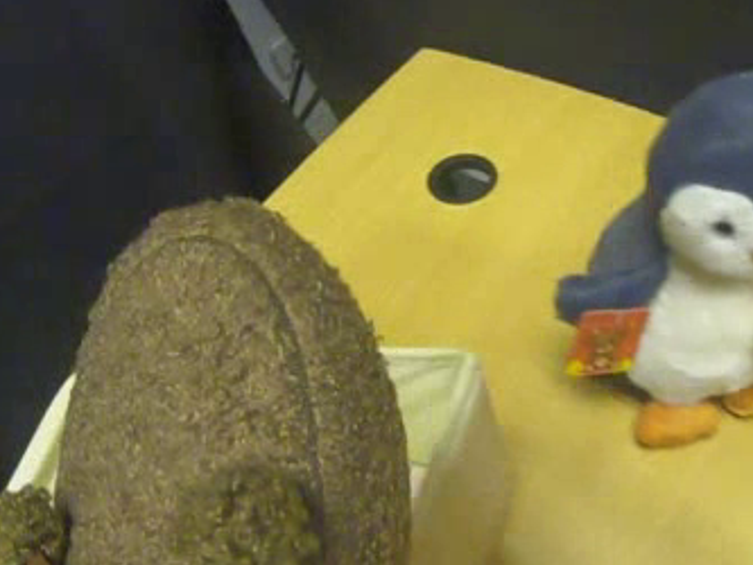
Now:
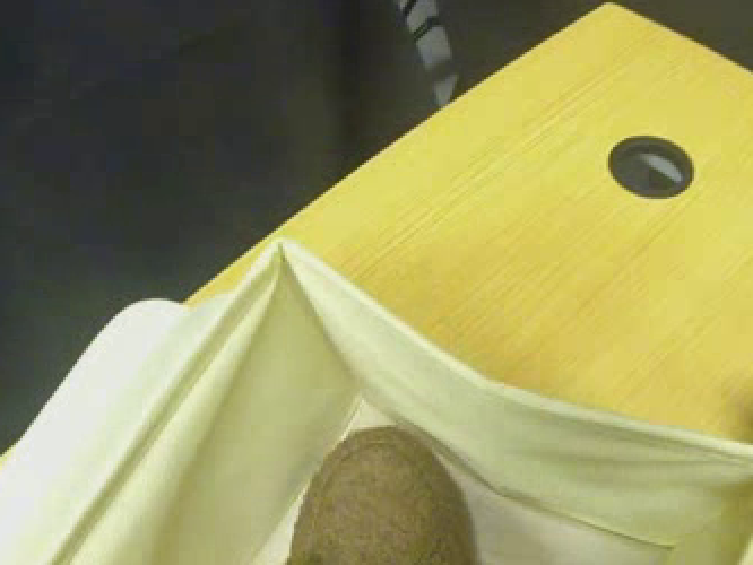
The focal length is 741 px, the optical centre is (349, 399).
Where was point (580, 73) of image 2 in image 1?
[402, 115]
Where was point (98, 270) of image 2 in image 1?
[60, 359]
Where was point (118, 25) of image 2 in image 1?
[30, 147]
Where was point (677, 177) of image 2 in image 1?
[487, 181]
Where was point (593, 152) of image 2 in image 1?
[415, 178]
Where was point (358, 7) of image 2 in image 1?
[235, 96]
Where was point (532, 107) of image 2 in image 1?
[364, 153]
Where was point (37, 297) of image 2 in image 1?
[12, 389]
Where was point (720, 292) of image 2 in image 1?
[530, 267]
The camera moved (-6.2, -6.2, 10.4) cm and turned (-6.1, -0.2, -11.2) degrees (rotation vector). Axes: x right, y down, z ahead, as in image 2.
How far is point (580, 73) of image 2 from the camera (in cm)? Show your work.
In image 1: (402, 115)
Lens distortion: too large to triangulate
Estimated depth ≈ 48.3 cm
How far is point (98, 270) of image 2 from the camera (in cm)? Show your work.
In image 1: (60, 359)
Lens distortion: too large to triangulate
Estimated depth ≈ 83.0 cm
